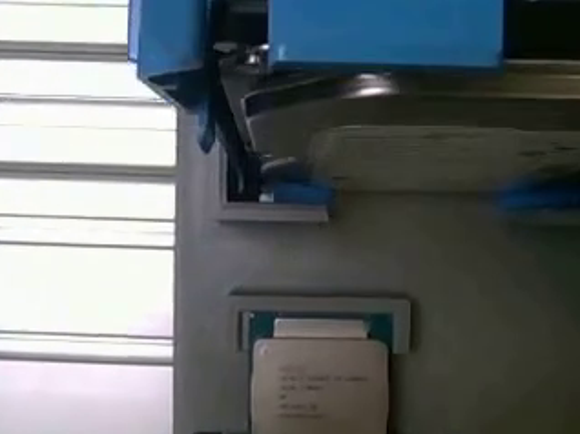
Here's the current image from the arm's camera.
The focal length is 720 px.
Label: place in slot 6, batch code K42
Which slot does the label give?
The label gives slot 6.
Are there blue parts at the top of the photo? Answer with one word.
Yes
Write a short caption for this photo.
A wrist camera looks down at a computer processor in a grey holder.
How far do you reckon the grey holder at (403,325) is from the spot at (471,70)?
15.3 centimetres
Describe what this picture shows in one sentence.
A processor sits in a grey holder on a grey surface, with a shiny metal part and blue gripper parts above it and bright white slats on the left.
